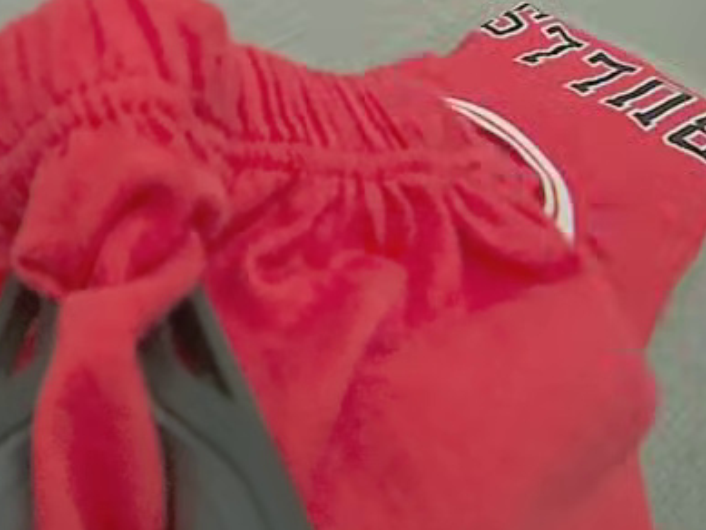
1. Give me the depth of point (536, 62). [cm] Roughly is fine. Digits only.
56
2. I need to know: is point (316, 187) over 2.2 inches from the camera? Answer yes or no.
yes
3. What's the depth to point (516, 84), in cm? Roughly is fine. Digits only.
54
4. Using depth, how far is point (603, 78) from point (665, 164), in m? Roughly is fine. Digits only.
0.07
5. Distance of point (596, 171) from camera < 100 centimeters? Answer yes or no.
yes
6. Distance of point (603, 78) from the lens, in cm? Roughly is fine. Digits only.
55
